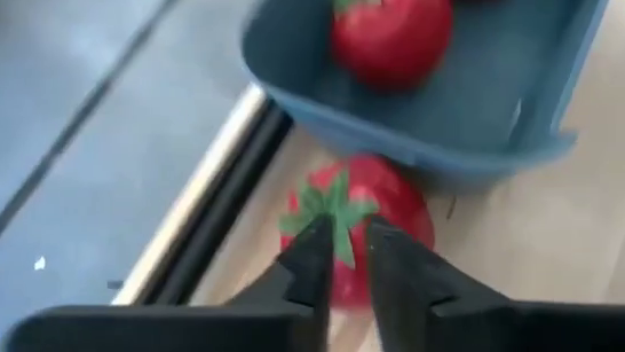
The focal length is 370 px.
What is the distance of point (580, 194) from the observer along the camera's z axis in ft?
0.598

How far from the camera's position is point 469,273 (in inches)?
7.17

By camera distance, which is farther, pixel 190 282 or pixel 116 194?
pixel 116 194

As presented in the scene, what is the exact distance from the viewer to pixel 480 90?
8.33 inches

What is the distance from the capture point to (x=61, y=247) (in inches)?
53.50

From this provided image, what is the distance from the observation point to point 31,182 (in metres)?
1.511

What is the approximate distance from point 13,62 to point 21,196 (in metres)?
0.805

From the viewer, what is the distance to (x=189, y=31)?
1.624 meters

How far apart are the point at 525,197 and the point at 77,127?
177.7 cm

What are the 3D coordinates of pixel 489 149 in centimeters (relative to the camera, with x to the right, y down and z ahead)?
(9.6, -1.4, 19.8)

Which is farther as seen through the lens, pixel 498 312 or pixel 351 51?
pixel 351 51

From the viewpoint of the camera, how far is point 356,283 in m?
0.138

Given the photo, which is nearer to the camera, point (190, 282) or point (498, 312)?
point (498, 312)

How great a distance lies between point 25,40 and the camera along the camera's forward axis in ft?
6.199

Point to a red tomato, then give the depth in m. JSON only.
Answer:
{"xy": [353, 221], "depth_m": 0.141}

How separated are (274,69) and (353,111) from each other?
63 mm

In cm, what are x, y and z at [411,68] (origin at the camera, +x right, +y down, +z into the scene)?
(5.1, -5.5, 18.9)

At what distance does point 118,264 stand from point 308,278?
1.403 meters
